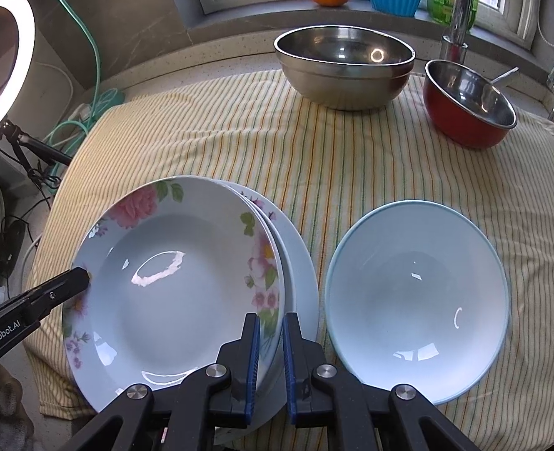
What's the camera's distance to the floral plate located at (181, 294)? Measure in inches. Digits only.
6.5

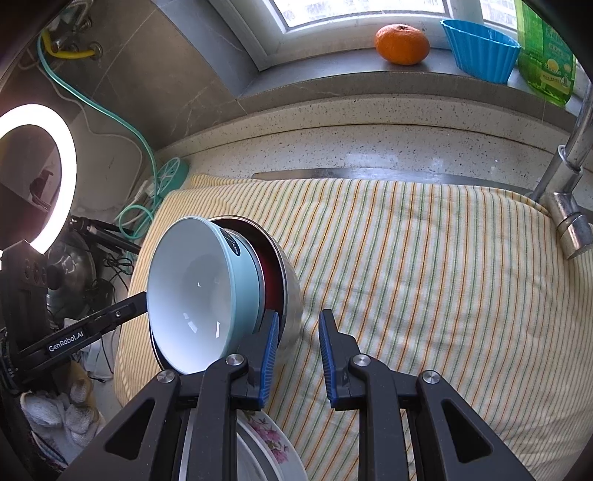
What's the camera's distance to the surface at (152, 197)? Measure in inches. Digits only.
16.7

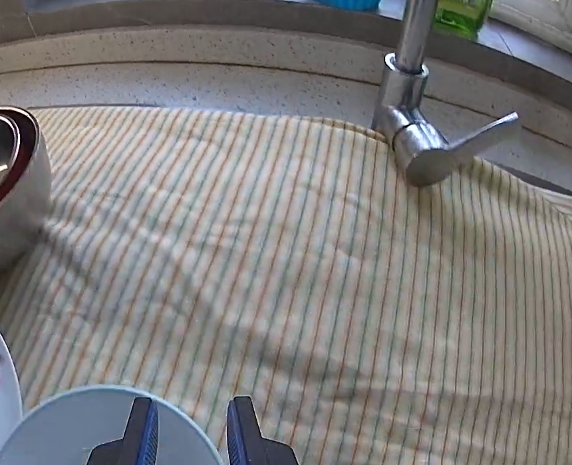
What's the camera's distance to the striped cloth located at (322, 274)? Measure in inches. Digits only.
10.2

